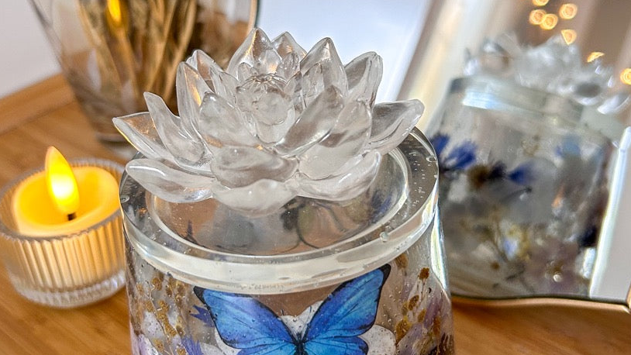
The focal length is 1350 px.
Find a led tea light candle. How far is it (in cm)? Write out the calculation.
Position in the image: (63, 232)
Opposite edges: (53, 147), (65, 305)
Apparent size = √((65 − 53)² + (305 − 147)²) = 158 px
Actual size ≈ 5.7 cm
Depth = focal length × actual size / apparent size = 1350 × 5.7 / 158 = 48.7 cm
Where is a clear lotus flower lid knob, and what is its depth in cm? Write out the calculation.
Position in the image: (268, 127)
Opposite edges: (134, 145), (423, 106)
Apparent size = √((423 − 134)² + (145 − 106)²) = 292 px
Actual size ≈ 7.7 cm
Depth = focal length × actual size / apparent size = 1350 × 7.7 / 292 = 35.6 cm
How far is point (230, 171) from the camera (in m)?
0.344
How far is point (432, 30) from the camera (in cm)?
57.2
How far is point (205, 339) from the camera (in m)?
0.355
